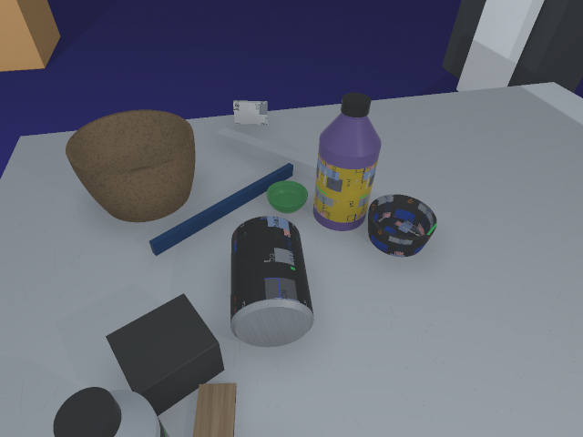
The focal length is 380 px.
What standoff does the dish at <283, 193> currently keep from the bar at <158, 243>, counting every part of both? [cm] 1.1
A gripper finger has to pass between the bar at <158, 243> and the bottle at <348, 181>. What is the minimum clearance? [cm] 6.4
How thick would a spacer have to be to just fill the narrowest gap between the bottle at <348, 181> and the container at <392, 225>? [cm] 0.4
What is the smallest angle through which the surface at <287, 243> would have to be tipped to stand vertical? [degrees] 59
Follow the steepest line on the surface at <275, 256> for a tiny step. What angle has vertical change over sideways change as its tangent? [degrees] 9
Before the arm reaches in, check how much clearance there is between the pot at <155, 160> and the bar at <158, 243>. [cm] 3.4
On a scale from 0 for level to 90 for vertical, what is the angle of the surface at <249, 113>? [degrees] 90
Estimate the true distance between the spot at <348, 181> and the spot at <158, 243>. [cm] 22.5
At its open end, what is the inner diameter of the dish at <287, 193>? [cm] 5.2
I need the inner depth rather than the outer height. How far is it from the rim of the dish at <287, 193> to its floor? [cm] 1.5
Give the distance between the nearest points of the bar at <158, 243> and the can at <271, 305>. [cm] 7.3
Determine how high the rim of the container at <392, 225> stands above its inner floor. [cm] 3.1
